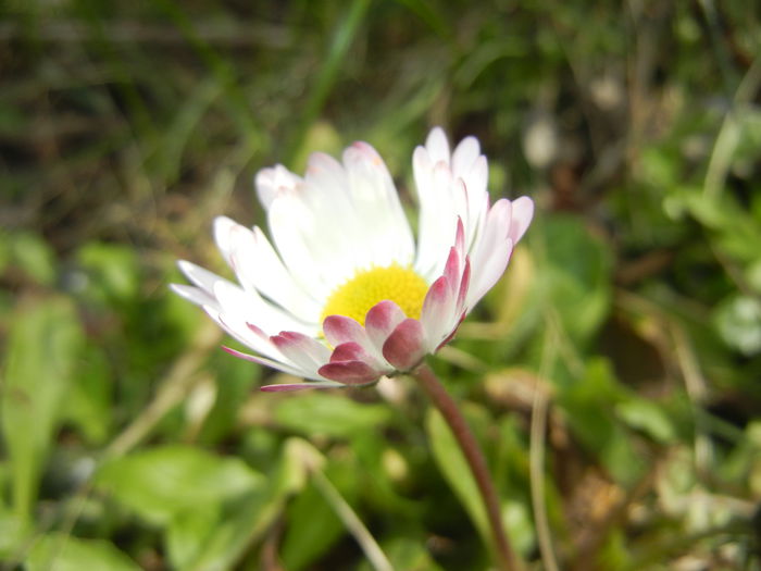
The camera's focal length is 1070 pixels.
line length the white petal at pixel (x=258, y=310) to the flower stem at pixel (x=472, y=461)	0.7 in.
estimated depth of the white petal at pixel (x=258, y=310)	2.8 in.
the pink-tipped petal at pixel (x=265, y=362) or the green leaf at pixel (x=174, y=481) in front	The pink-tipped petal.
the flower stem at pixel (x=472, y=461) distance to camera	2.8 in.
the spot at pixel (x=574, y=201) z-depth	4.7 in.
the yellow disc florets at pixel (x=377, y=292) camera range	2.9 in.
